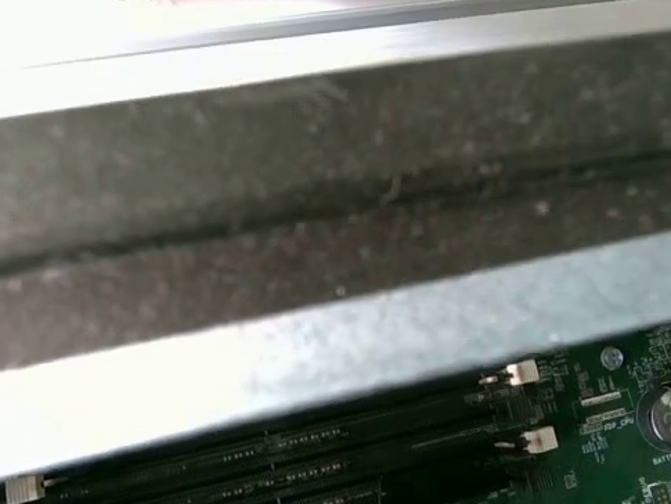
Depth-wise, pixel 36,71 or pixel 645,467: which comes first?
The nearer one is pixel 645,467.
Okay, pixel 32,101 versus pixel 634,499: which one's closer to the camera?
That's pixel 634,499.
am i right that pixel 97,14 is further from camera than pixel 201,454
yes
dist pixel 645,467 to pixel 26,93 (cm)?
Approximately 26.2 centimetres.
Please tell me the depth of pixel 26,93 as seen from the camera. (Unit: cm)
Close to 21.9 centimetres.
Straight-line distance, pixel 32,101 to pixel 201,454 (cm)?
That's roughly 15.0 centimetres.
